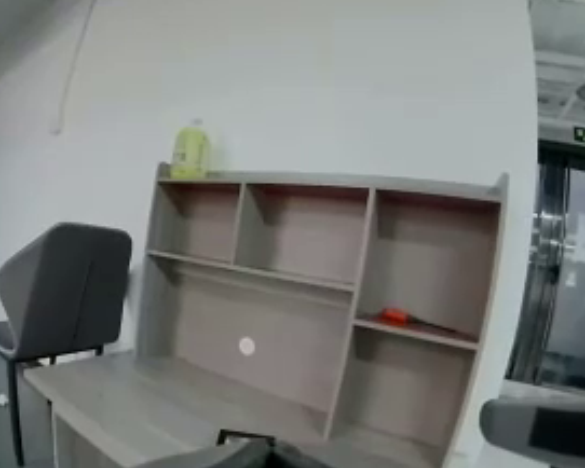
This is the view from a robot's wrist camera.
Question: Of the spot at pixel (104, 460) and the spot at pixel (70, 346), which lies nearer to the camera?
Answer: spot at pixel (104, 460)

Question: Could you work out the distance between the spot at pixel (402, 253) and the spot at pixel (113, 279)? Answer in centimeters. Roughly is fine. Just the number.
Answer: 85

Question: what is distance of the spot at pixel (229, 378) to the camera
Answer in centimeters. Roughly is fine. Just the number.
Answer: 87

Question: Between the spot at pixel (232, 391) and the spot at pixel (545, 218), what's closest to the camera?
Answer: spot at pixel (232, 391)

